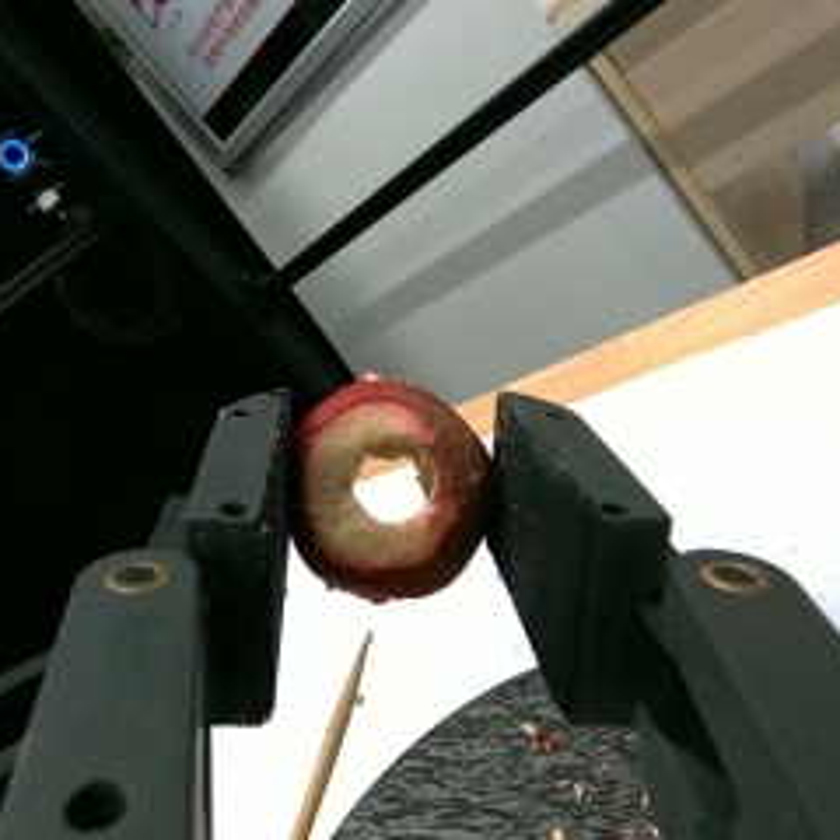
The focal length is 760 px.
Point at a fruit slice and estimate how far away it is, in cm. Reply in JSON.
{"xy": [379, 558], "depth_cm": 10.2}
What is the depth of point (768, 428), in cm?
29.8
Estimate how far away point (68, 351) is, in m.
1.346
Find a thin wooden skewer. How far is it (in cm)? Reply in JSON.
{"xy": [316, 782], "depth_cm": 33.4}
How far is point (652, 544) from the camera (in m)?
0.073
